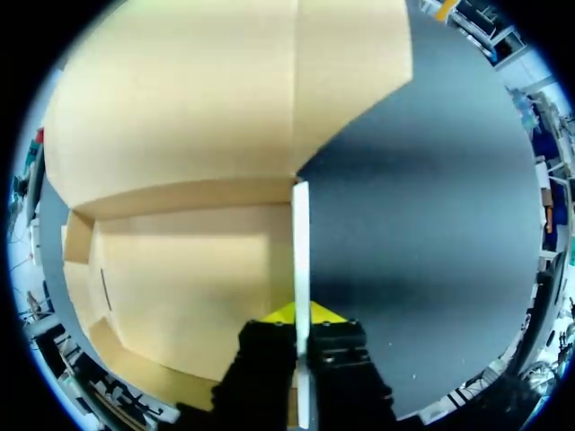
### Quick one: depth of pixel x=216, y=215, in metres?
Roughly 0.103 metres

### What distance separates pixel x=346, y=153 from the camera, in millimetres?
Roughly 106 millimetres

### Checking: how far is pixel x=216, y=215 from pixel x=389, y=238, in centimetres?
Roughly 10.6 centimetres

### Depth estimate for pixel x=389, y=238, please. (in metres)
Roughly 0.108 metres

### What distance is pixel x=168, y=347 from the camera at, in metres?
Roughly 0.103 metres

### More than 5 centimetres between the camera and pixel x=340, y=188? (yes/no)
Yes

